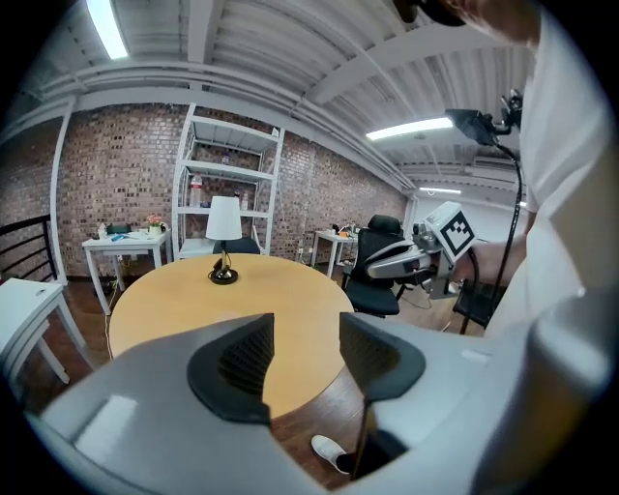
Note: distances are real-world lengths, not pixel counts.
Compute the norm of the vector from the spot at pixel (385, 132) to the spot at pixel (307, 133).
Answer: 1.33 meters
Distance from camera: which is greater, the spot at pixel (408, 304) or the spot at pixel (385, 132)?
Answer: the spot at pixel (408, 304)
Tell me which of the spot at pixel (321, 367) and the spot at pixel (181, 247) sits nearer to the lens.
Answer: the spot at pixel (321, 367)
Give an estimate of the distance between the spot at pixel (271, 309) and the spot at pixel (181, 247).
Answer: 1.82 meters
Depth estimate for the spot at pixel (431, 248), please.
Answer: 0.19 meters
Which of these is closer to the viewer: the spot at pixel (271, 309) or the spot at pixel (307, 133)?
Answer: the spot at pixel (271, 309)
How far do you reckon the spot at pixel (431, 248) is from the spot at pixel (321, 367)?
Answer: 0.36 meters
